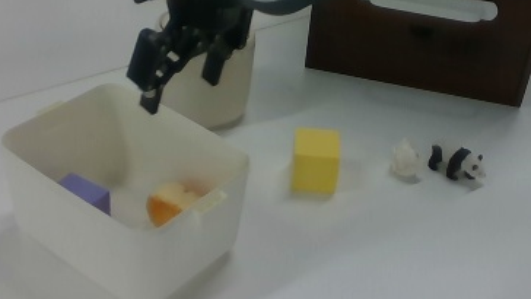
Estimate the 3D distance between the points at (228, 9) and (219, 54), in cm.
11.9
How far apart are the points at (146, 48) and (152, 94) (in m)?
0.064
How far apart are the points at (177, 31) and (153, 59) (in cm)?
3.6
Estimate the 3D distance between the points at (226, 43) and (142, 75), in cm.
10.1
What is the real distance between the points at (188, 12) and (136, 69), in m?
0.082
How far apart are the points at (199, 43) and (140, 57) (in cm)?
6.0
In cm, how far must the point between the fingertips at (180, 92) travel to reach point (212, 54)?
5.4
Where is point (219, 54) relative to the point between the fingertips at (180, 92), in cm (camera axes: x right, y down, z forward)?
4.2, -4.1, 0.4
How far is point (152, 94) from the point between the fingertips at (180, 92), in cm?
6.0
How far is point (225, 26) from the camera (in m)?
0.860
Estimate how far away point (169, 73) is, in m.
0.887
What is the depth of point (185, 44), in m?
0.877
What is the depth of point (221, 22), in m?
0.852
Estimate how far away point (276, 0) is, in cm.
68.1
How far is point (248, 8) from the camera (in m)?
0.924
